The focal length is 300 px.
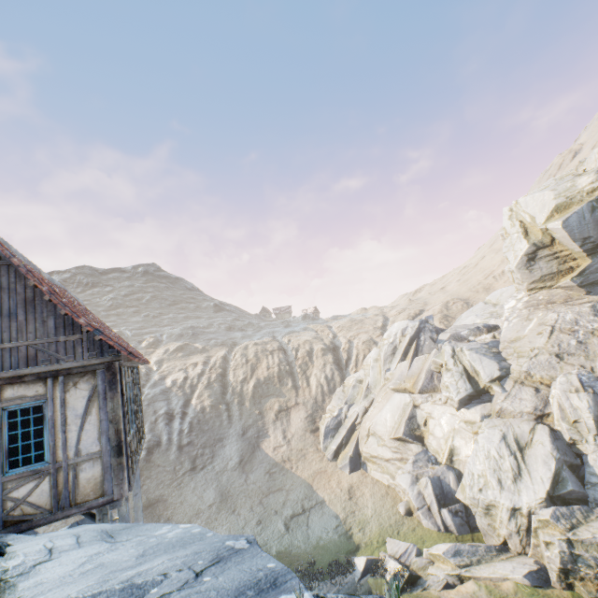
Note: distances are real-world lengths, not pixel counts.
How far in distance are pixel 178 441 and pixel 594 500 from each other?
30474 mm

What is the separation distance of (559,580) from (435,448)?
362 inches

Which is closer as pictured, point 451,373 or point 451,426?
point 451,426

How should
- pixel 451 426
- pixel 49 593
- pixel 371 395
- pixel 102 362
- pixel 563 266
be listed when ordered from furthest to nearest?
pixel 371 395, pixel 563 266, pixel 451 426, pixel 102 362, pixel 49 593

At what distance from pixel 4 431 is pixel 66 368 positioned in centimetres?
153

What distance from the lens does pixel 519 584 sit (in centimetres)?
1255

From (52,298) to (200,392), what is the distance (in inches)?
1324

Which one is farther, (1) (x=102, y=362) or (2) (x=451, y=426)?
(2) (x=451, y=426)

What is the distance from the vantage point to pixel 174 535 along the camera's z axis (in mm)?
4750

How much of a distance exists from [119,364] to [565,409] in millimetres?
21908

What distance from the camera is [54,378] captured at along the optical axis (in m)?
6.59

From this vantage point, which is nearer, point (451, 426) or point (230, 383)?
point (451, 426)

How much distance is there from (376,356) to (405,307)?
2763 centimetres

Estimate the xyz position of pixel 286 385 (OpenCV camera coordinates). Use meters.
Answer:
(-1.63, 11.15, 38.56)

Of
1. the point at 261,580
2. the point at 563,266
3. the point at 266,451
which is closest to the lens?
the point at 261,580

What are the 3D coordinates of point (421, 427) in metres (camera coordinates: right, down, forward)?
(9.43, 9.86, 22.94)

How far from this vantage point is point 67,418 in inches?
258

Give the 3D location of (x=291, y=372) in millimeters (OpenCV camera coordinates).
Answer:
(-1102, 10173, 41469)

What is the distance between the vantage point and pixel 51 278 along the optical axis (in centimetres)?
955

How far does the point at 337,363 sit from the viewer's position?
41875 mm

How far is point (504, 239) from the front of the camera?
30703mm

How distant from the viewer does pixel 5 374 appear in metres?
6.12

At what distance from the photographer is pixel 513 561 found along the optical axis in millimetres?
13828
